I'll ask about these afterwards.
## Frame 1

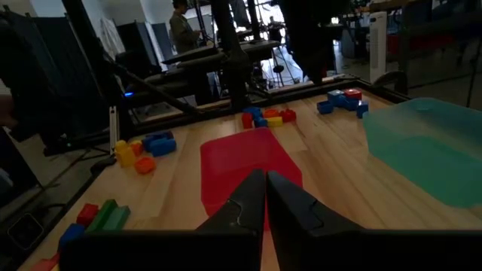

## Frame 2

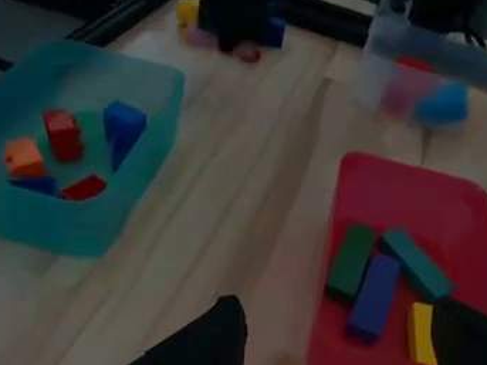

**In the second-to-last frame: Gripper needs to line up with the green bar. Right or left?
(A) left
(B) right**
(A)

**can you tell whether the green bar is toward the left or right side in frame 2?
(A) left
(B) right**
(B)

